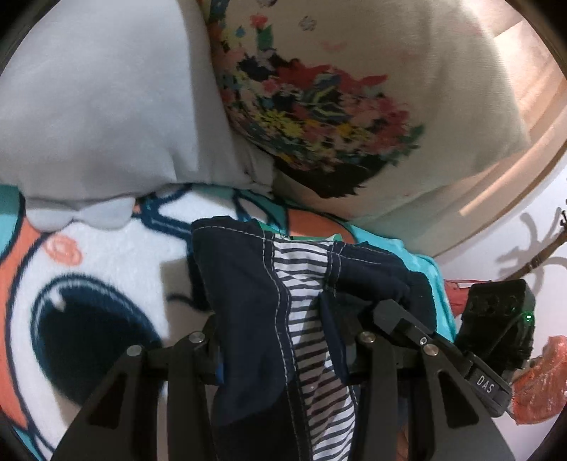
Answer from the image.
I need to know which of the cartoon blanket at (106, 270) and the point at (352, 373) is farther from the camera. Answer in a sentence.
It's the cartoon blanket at (106, 270).
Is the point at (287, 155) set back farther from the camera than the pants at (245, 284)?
Yes.
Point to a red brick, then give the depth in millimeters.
I don't see any red brick in this image.
